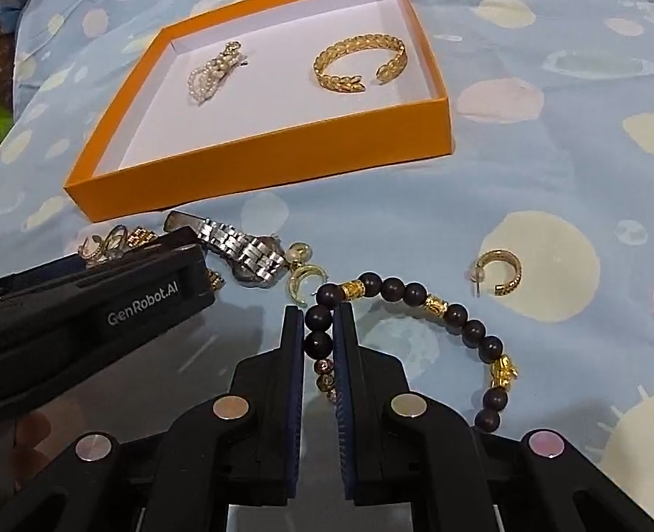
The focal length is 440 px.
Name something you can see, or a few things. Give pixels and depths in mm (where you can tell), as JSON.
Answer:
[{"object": "dark bead bracelet", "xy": [432, 311]}, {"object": "pearl hair clip", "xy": [216, 74], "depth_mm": 296}, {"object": "loose gold hoop earring", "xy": [496, 271]}, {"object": "gold cuff bracelet", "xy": [360, 63]}, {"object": "orange tray", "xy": [259, 167], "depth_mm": 204}, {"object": "silver watch", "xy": [238, 253], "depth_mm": 188}]

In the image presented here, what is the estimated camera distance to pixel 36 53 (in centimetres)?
53.0

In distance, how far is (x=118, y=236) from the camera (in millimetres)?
227

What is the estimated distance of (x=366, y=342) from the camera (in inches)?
6.20

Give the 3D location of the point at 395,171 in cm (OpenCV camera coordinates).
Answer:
(3.1, -4.2, 19.8)

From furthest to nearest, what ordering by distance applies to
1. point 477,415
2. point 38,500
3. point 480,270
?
point 480,270 > point 477,415 > point 38,500

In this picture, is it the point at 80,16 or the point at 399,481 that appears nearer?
the point at 399,481

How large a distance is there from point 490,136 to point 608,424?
141 mm

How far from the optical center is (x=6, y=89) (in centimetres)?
59.0

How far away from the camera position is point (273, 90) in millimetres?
271

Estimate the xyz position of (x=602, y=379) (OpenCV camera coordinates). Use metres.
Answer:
(0.091, 0.040, 0.124)

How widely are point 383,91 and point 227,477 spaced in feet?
0.736

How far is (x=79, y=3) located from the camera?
1.684 ft

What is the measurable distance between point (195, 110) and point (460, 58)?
179mm

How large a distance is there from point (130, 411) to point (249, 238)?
0.298ft

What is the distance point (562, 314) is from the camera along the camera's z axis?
0.464 feet

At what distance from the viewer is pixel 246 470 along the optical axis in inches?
2.68

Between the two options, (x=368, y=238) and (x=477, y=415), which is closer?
(x=477, y=415)
